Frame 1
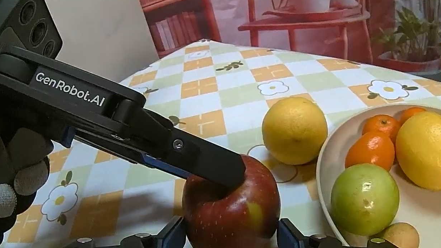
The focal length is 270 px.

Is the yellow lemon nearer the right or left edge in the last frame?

Right.

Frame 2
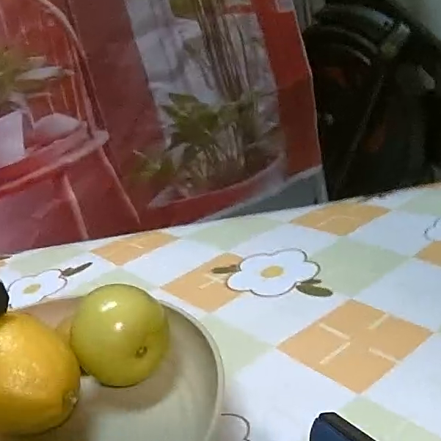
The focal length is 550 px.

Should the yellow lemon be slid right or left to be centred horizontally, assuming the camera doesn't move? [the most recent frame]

Right.

